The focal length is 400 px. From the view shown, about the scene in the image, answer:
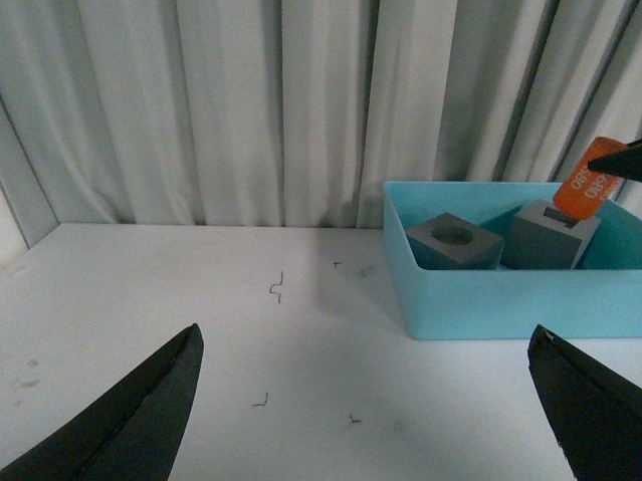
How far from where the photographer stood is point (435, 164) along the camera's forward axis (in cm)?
62.8

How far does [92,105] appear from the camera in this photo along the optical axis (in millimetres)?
571

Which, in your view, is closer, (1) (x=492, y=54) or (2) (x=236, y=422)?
(2) (x=236, y=422)

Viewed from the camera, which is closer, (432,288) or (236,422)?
(236,422)

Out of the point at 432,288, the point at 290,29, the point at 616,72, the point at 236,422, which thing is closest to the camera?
the point at 236,422

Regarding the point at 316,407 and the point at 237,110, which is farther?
the point at 237,110

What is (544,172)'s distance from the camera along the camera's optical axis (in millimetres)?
618

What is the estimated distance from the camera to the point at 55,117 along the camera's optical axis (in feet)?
1.860

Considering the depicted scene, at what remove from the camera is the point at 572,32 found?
1.679 feet

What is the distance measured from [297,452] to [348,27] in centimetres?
48.4

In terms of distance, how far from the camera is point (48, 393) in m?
0.392

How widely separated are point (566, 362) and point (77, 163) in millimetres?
693

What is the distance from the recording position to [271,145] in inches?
23.39

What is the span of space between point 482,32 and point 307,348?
0.465 meters

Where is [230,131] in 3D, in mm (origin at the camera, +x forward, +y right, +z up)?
(572, -129, 156)

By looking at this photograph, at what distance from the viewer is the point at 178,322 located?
1.582ft

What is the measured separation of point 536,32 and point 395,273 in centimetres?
36.8

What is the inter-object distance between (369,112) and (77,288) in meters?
0.463

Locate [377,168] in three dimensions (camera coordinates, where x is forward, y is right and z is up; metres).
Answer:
(0.607, 0.085, 0.109)

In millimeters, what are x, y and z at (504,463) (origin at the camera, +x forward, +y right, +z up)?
(336, 157, -190)

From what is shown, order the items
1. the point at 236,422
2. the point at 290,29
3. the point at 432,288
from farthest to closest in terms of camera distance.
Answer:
the point at 290,29, the point at 432,288, the point at 236,422

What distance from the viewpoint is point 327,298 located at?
0.523 meters

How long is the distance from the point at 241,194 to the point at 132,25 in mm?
262
